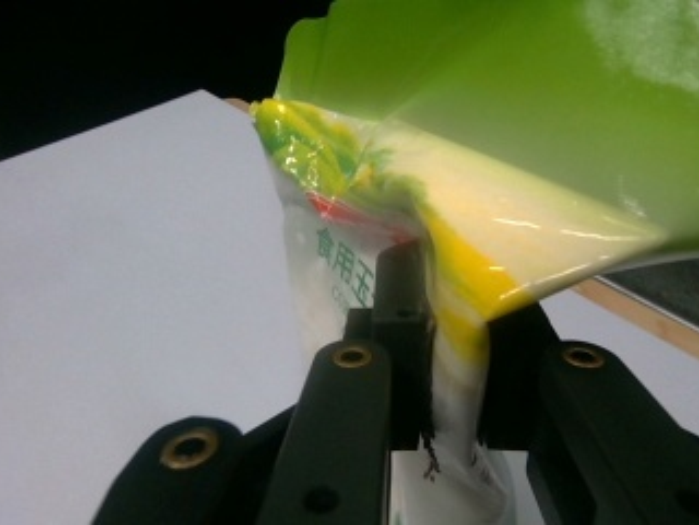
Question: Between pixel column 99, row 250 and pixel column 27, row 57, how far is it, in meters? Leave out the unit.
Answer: 0.394

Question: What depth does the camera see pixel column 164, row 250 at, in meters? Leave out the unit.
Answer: 0.445

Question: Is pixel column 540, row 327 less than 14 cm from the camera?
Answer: Yes.

